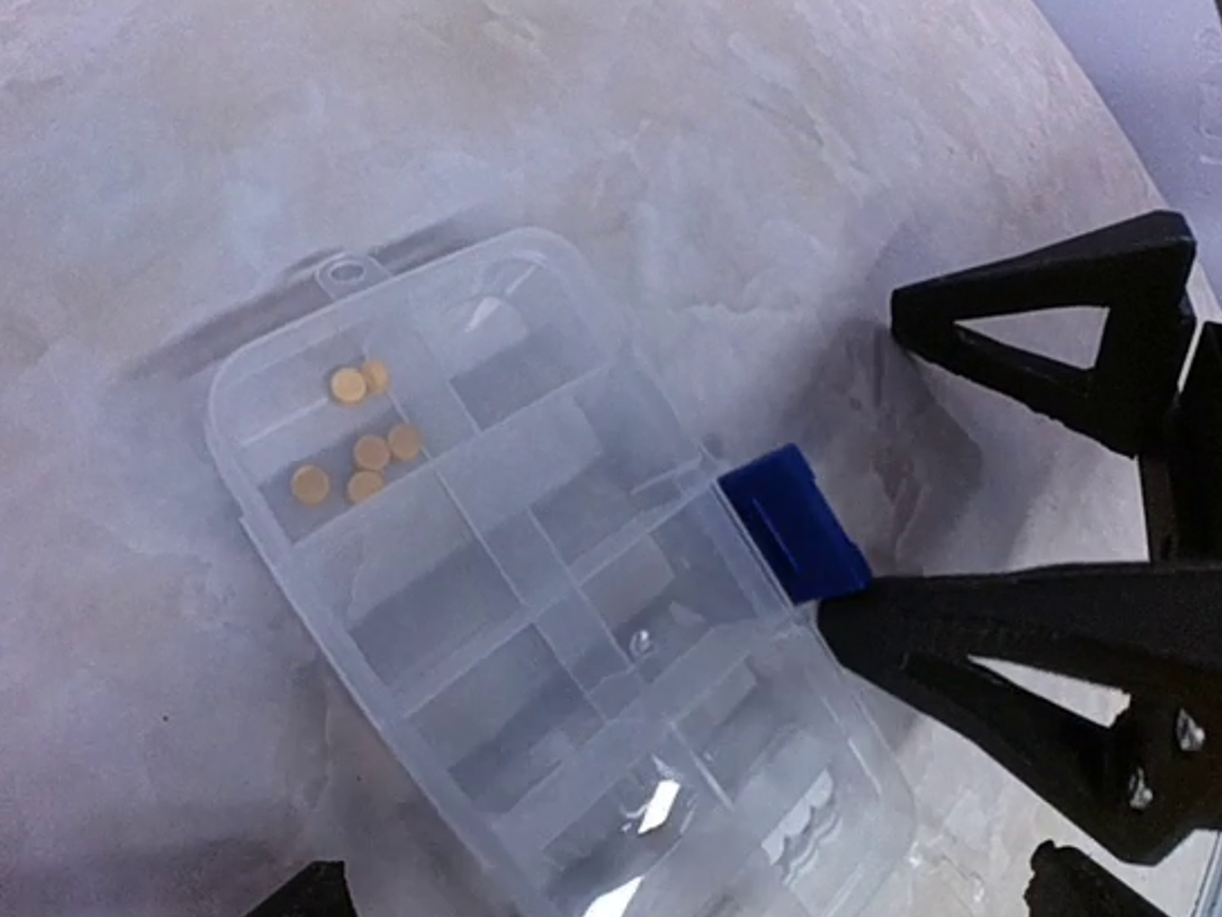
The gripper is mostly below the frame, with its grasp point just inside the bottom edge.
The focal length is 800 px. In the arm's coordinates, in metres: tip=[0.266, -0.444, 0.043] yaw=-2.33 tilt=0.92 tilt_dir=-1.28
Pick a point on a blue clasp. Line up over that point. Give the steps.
Blue clasp: pixel (794, 522)
Where the gripper would land: (582, 877)
Offset right in the image ≈ 0.033 m
Offset up in the image ≈ 0.061 m
Image right, in the arm's axes = (cos(yaw), sin(yaw)) = (cos(-2.33), sin(-2.33)) = (-0.688, -0.725)
Image up, in the arm's axes = (-sin(yaw), cos(yaw)) = (0.725, -0.688)
Move = offset right × image right + offset up × image up = 0.033 × (-0.688, -0.725) + 0.061 × (0.725, -0.688) = (0.022, -0.066) m
New position = tip + move = (0.266, -0.444) + (0.022, -0.066) = (0.288, -0.510) m
Length of the move = √(0.022² + (-0.066)²) = 0.070 m
Lined up to begin with (within 0.02 m)? 0.070 ≥ 0.02, so no
